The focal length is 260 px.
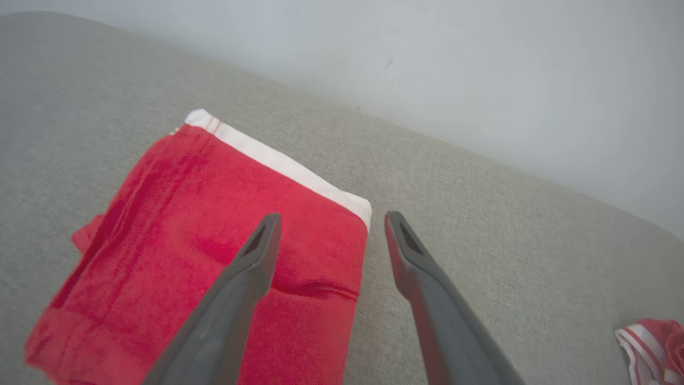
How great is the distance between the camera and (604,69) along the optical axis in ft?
1.006

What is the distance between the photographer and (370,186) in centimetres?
24.4

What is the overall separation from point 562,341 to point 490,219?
0.106 metres

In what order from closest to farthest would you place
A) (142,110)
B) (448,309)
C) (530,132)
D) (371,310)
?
(448,309), (371,310), (142,110), (530,132)

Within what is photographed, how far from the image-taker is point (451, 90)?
397 mm

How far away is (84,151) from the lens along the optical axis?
228 mm

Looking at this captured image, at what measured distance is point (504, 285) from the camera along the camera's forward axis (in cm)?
20.1

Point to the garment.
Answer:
(203, 250)

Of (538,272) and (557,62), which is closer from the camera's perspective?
(538,272)

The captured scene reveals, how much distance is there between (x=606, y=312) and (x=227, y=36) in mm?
628

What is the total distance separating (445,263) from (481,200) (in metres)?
0.088

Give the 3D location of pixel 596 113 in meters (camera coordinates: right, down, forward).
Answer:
(0.347, -0.137, 0.344)

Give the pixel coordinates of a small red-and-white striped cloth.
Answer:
(652, 341)

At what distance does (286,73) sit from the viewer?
0.477 m

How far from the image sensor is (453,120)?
431 millimetres

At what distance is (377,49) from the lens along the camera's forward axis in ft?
1.288

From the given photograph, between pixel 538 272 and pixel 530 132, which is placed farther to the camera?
pixel 530 132

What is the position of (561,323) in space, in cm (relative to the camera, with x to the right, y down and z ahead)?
(16.2, 8.1, 18.8)

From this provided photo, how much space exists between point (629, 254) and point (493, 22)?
11.81 inches
